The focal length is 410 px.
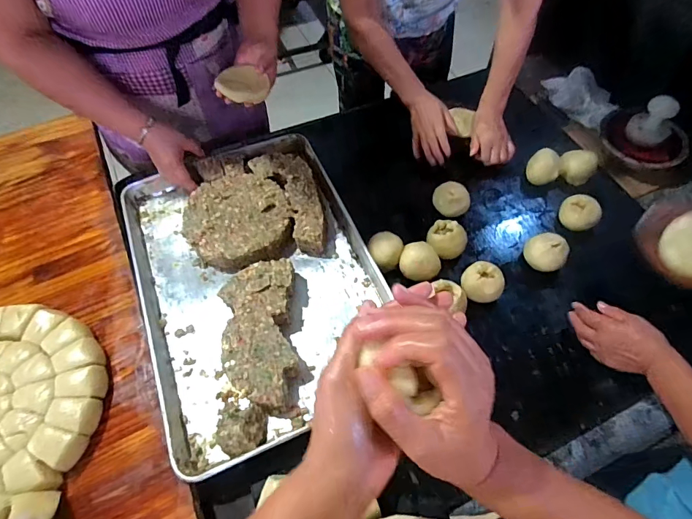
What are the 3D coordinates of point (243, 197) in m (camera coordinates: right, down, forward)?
(-0.203, -0.124, 0.837)

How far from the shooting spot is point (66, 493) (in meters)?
0.604

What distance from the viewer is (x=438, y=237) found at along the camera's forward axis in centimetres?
76.6

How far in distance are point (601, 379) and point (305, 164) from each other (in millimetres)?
684

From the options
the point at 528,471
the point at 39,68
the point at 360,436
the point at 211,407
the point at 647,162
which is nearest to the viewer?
the point at 360,436

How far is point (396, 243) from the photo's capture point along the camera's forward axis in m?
0.763

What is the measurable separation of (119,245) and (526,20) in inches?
36.16

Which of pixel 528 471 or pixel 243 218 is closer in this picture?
pixel 528 471

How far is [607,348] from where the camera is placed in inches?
24.34

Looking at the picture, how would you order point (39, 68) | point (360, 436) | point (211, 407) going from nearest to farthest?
point (360, 436)
point (211, 407)
point (39, 68)

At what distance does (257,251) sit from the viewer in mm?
773

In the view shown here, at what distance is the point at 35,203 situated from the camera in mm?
879

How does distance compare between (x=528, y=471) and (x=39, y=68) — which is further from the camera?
(x=39, y=68)

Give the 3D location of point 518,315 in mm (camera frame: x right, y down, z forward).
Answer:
(317, 102, 734)

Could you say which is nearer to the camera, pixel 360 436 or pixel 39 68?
pixel 360 436

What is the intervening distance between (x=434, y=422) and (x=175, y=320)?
24.43 inches

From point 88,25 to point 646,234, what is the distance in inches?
38.72

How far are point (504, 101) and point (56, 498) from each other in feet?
3.411

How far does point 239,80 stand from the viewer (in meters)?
0.758

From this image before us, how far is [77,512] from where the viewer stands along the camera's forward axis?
1.933 feet

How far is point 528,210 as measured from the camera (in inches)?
33.50

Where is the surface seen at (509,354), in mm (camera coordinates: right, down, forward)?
(287, 167, 702)

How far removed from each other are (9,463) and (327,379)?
580mm
